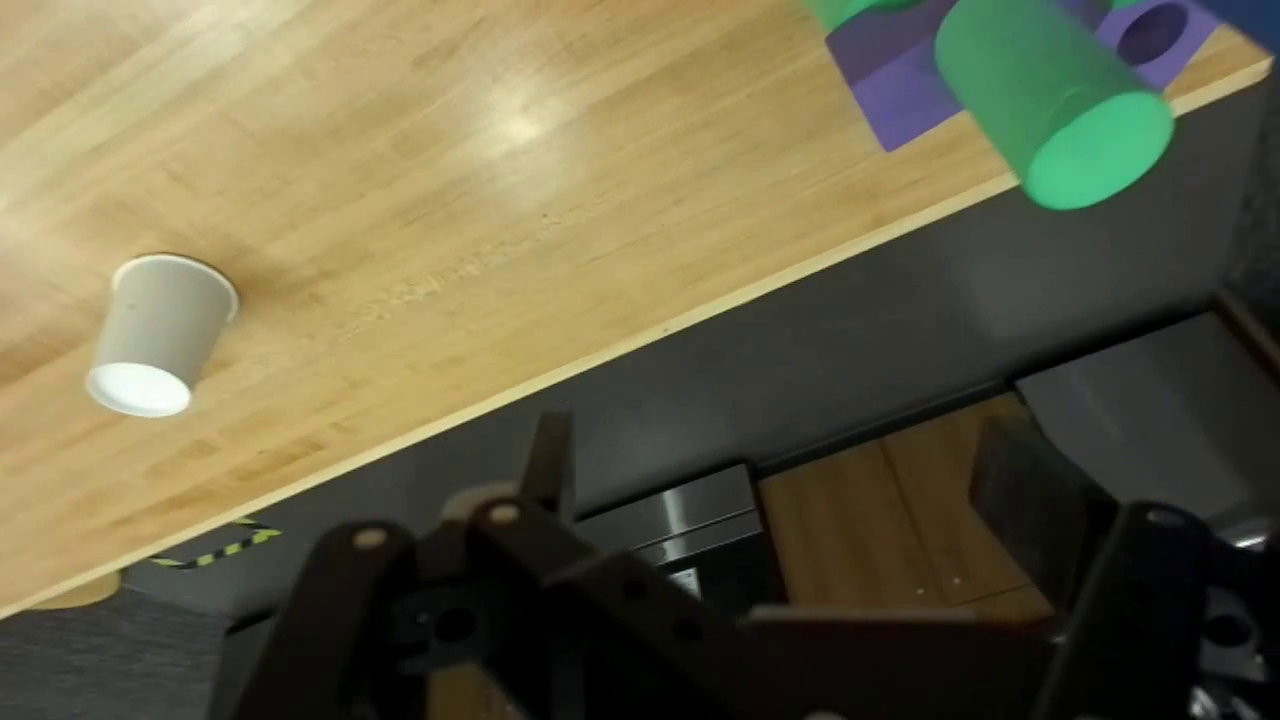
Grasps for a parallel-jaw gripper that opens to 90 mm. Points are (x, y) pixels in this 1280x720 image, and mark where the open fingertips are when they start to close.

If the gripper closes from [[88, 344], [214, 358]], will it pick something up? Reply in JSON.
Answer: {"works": true}

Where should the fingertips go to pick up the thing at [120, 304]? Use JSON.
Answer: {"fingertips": [[82, 329], [221, 370]]}

